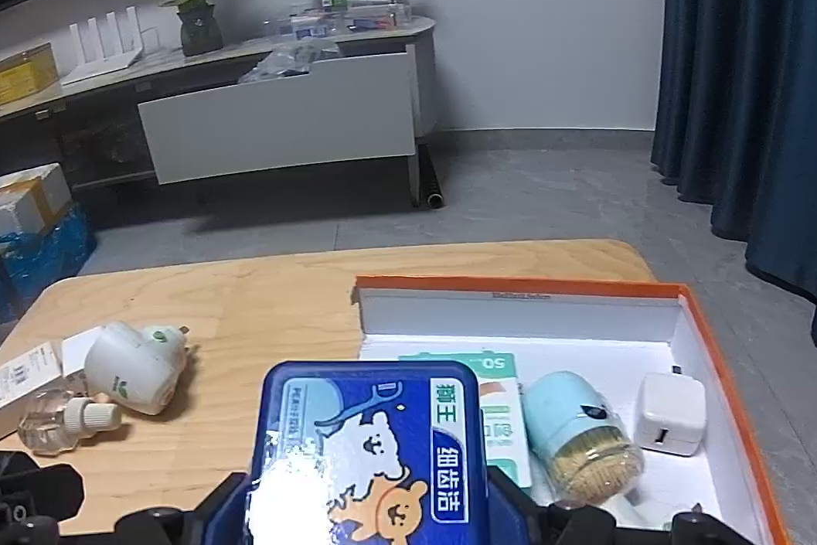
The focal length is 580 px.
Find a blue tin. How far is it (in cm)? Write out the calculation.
Pixel: (367, 530)
Edge pixels: (249, 500), (486, 506)
Apparent size = √((486 - 249)² + (506 - 500)²) = 237 px
Physical size ≈ 5.0 cm
Depth = focal length × physical size / apparent size = 580 × 5.0 / 237 = 12.2 cm
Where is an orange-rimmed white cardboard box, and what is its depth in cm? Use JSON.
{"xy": [608, 331], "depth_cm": 36.5}
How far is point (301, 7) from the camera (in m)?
1.368
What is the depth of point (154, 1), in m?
1.312
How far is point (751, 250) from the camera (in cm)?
104.4
